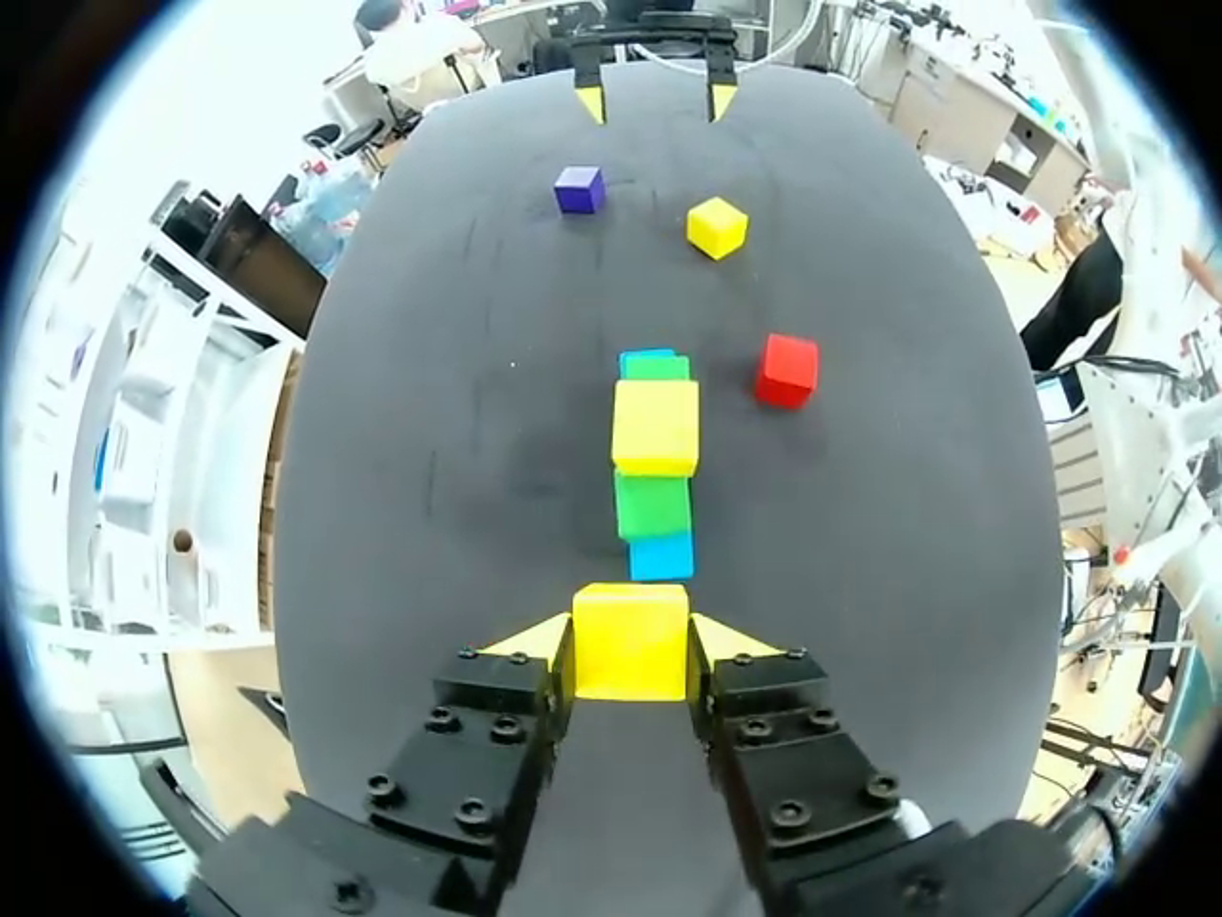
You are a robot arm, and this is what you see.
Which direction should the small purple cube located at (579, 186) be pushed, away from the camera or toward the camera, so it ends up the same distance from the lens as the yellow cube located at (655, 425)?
Toward the camera.
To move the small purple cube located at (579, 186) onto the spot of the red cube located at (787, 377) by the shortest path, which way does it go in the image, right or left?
Right.
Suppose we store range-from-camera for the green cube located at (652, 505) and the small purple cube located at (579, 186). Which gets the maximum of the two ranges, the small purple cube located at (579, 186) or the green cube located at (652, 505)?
The small purple cube.
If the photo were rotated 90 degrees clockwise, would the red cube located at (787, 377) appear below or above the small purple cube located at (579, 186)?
Below.
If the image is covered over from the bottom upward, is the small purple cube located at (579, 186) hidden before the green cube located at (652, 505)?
No.
